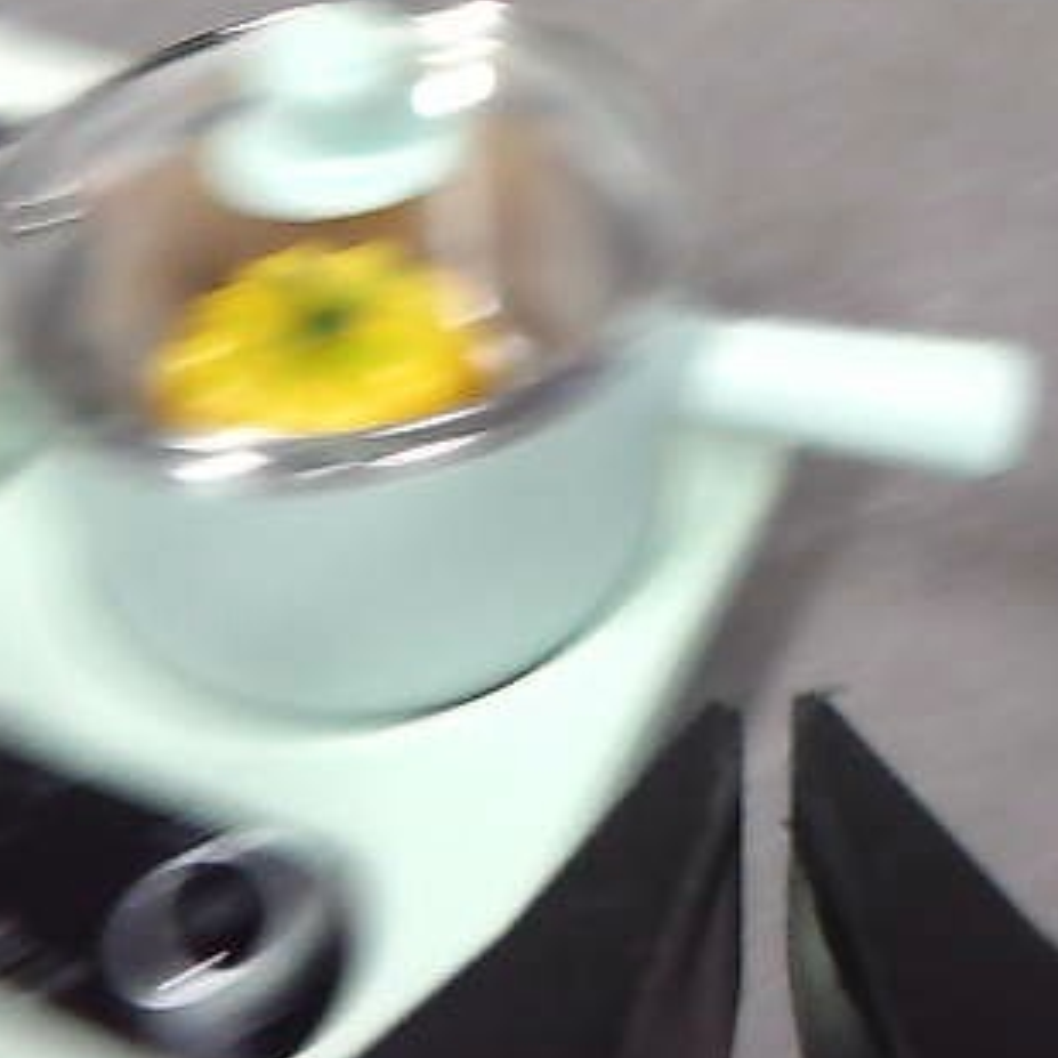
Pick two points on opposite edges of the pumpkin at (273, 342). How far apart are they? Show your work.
True span ≈ 8.0 cm
Opposite edges: (155, 353), (489, 324)
Span in pixels = sqrt((489 - 155)^2 + (353 - 324)^2) = 335 px
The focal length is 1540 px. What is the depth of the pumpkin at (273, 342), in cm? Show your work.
Depth = focal length * true span / span in pixels = 1540 * 8.0 / 335 = 36.8 cm
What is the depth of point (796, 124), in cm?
63.2
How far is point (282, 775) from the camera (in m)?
0.345
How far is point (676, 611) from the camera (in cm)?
38.4
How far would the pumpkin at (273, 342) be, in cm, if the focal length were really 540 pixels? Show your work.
Depth = focal length * true span / span in pixels = 540 * 8.0 / 335 = 12.9 cm
